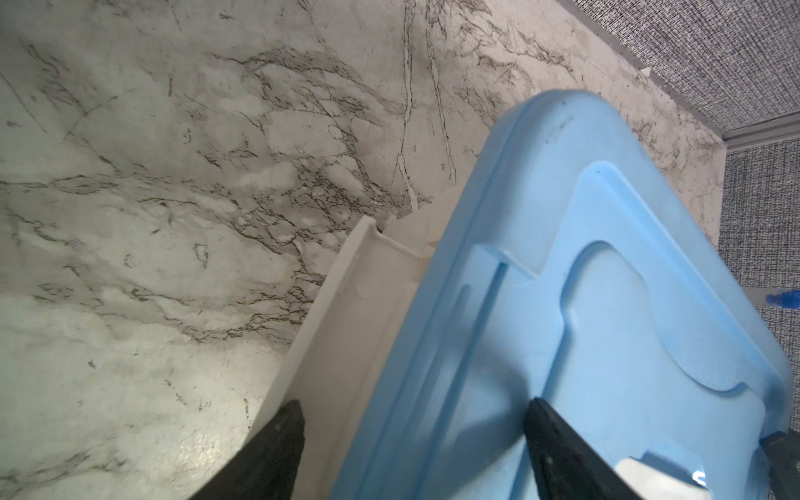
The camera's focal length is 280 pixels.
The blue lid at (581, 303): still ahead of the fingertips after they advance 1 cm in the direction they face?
Yes
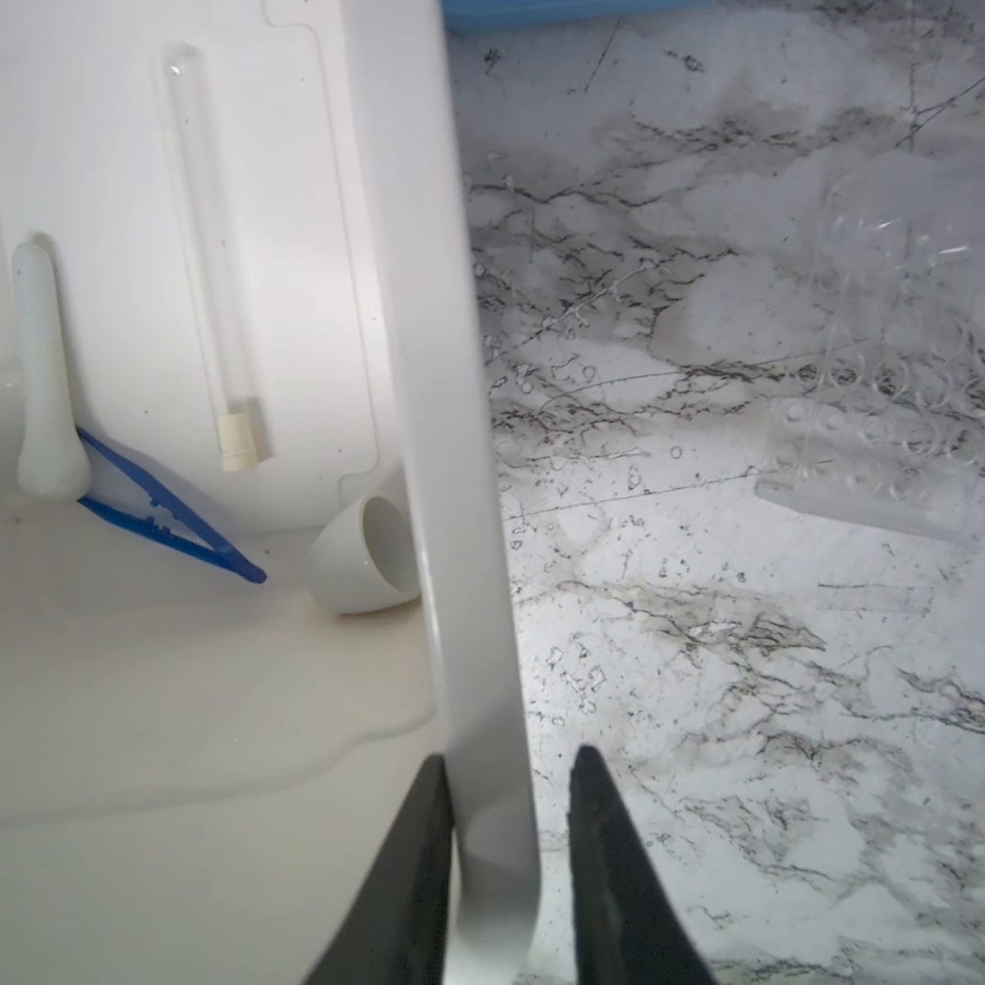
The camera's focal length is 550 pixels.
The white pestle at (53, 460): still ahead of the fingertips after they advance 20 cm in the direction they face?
No
